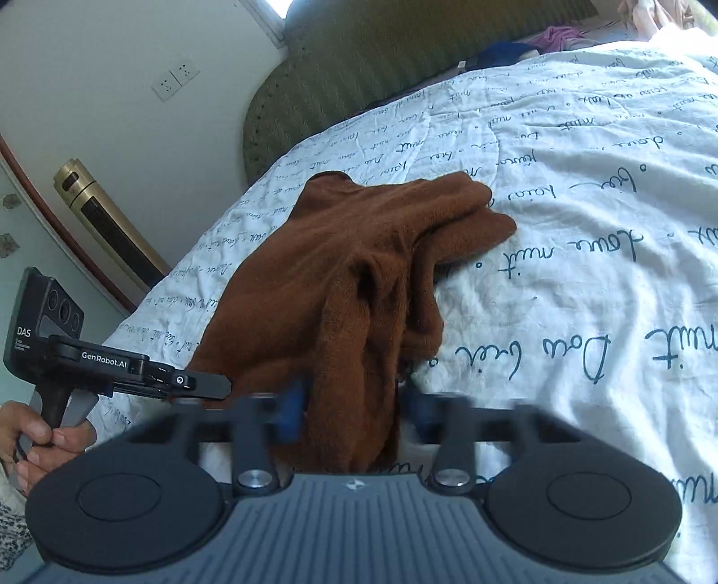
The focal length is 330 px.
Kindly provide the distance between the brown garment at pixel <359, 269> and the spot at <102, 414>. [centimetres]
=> Close to 44.1 cm.
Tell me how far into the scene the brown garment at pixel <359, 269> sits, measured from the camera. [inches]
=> Estimated at 6.0 in.
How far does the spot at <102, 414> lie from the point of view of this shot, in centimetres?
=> Looks like 35.1 cm.
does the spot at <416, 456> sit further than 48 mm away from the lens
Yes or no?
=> yes
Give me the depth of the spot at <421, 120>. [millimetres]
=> The camera is 456 mm from the spot at <421, 120>.
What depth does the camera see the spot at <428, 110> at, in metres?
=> Estimated at 0.457 m.
